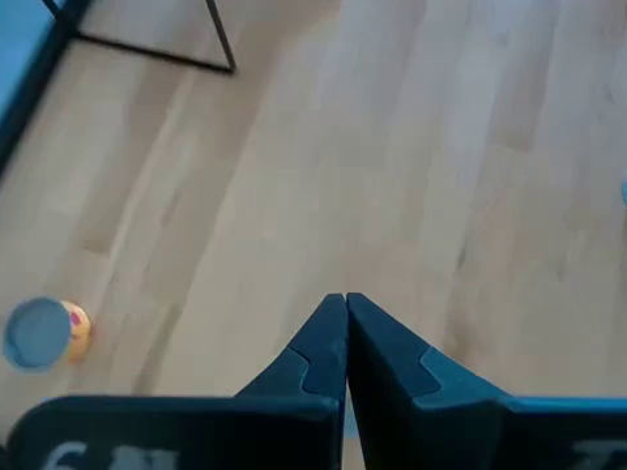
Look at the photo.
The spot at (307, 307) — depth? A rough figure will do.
0.40 metres.
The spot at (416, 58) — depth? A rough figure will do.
0.46 metres.
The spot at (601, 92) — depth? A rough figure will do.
0.44 metres.
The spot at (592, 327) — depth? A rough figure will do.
0.38 metres.
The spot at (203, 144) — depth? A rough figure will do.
0.44 metres.
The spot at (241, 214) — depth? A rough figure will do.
0.42 metres.
